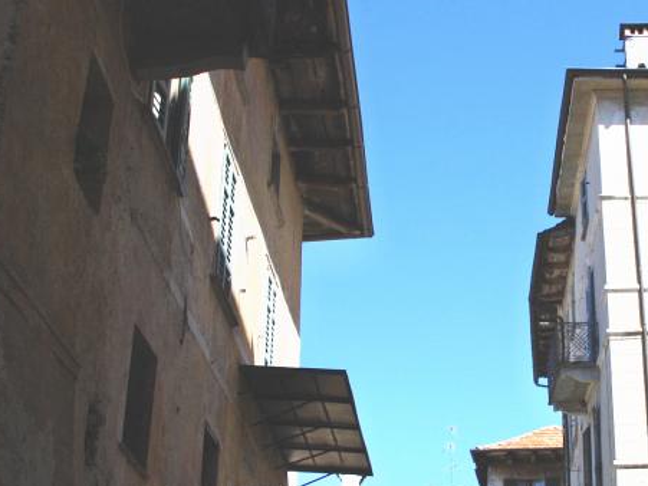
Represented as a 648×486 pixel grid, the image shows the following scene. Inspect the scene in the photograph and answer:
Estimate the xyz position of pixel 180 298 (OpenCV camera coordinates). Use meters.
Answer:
(-1.30, 0.51, 11.68)

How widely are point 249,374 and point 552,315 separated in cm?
2016

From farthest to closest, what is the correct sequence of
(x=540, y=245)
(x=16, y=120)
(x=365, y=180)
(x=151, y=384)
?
(x=540, y=245) → (x=365, y=180) → (x=151, y=384) → (x=16, y=120)

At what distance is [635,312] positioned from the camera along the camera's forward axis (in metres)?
23.0

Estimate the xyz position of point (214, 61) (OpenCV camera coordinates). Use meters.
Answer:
(-0.83, -1.40, 9.97)

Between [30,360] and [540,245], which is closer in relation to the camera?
[30,360]

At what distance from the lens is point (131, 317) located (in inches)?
391

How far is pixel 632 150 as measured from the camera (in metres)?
24.4

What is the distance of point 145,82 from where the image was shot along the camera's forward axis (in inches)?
406

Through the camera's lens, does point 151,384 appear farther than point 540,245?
No

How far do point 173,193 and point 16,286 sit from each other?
417 centimetres

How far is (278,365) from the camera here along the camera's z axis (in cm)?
1674

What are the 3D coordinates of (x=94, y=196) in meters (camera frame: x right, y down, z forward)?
(-1.59, -0.32, 9.02)

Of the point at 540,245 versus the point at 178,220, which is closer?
the point at 178,220

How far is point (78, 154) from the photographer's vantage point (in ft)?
30.1

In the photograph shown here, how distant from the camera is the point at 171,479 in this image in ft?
36.8

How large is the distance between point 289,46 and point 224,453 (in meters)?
5.21

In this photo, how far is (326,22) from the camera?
15615 millimetres

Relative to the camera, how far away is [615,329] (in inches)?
904

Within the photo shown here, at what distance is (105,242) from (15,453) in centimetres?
245

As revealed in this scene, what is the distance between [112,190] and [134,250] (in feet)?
2.47

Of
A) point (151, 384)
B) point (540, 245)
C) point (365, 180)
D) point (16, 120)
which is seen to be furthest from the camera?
point (540, 245)

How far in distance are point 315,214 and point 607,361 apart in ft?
22.0
